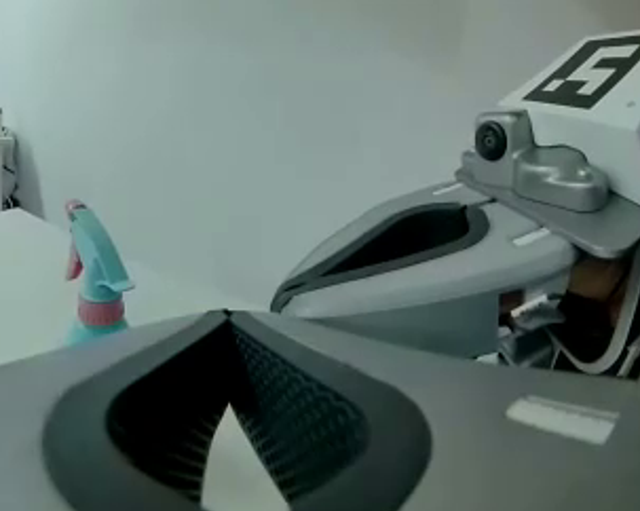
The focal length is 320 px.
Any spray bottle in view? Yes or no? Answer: Yes.
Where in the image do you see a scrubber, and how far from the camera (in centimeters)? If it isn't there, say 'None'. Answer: None
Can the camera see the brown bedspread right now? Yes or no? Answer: No.
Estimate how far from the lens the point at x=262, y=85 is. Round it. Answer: ~97 cm.
